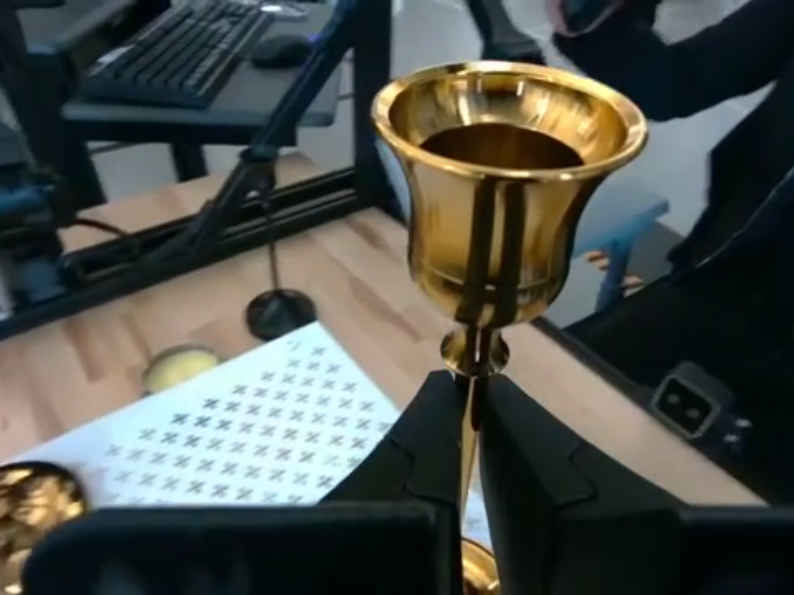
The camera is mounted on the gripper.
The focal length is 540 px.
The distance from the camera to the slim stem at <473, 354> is 10 centimeters.
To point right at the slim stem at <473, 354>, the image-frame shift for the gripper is up.
